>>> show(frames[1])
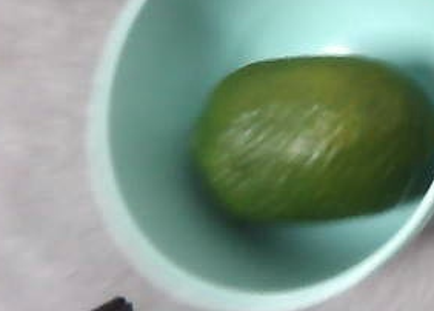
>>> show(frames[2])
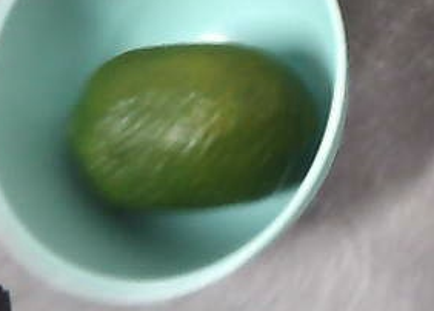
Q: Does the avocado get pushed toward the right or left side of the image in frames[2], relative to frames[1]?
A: left
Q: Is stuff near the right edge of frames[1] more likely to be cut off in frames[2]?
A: no
